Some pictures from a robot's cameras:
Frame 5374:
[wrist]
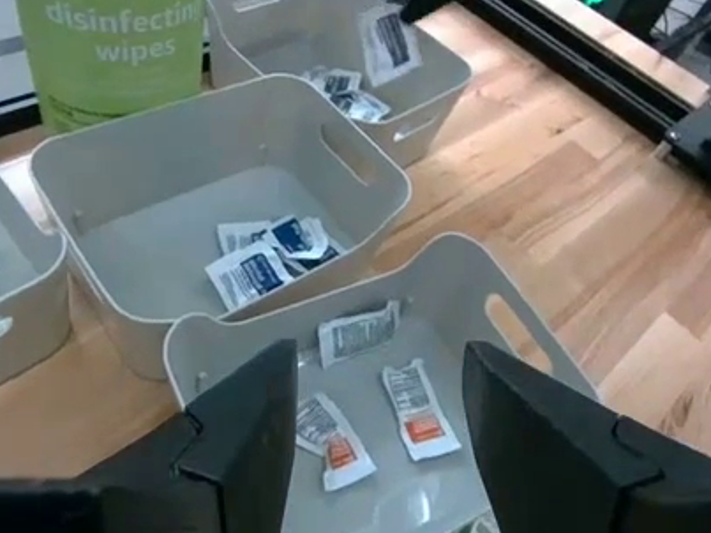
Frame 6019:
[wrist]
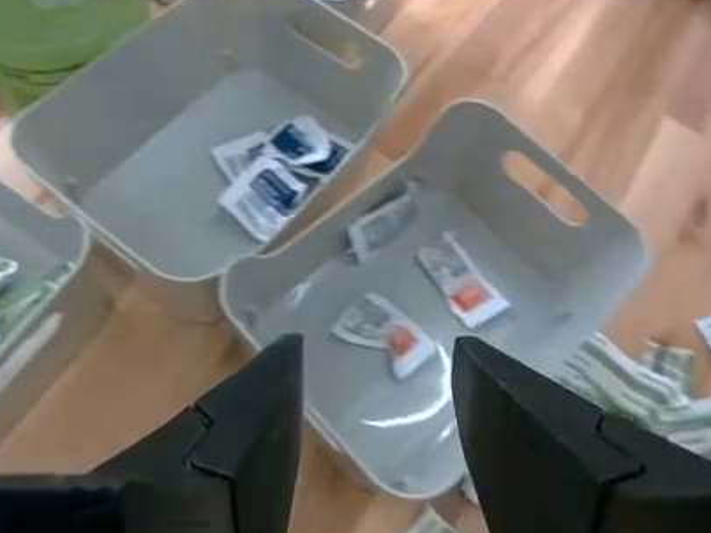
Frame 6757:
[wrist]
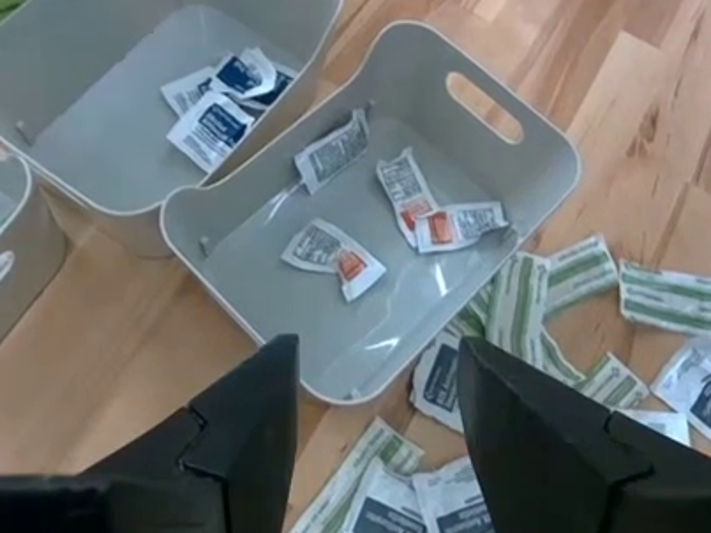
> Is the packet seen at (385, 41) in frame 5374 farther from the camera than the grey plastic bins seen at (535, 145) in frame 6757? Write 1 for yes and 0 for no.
1
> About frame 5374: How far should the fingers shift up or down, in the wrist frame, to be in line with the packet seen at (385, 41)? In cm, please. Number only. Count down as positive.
-7.1
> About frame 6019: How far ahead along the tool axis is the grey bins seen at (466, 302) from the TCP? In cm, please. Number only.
22.8
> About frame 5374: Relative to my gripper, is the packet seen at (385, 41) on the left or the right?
right
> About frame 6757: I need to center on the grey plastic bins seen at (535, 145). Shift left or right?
right
